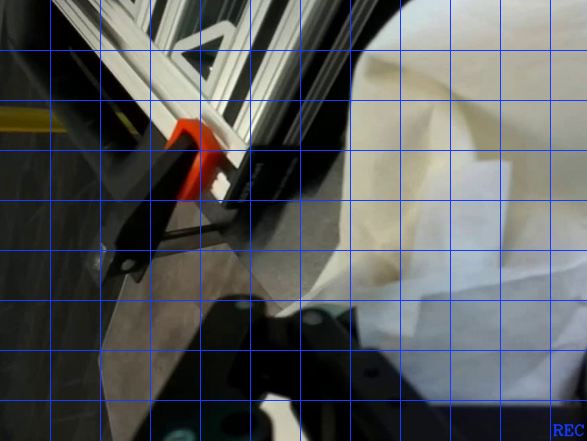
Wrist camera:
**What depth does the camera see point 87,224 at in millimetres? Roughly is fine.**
2396

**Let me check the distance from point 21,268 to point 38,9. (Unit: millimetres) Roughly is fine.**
3090

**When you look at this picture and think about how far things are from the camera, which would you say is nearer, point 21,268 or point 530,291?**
point 530,291

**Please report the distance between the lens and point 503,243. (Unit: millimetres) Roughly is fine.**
125

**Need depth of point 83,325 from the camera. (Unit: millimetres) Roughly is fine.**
2631

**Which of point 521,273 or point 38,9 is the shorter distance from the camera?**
point 521,273

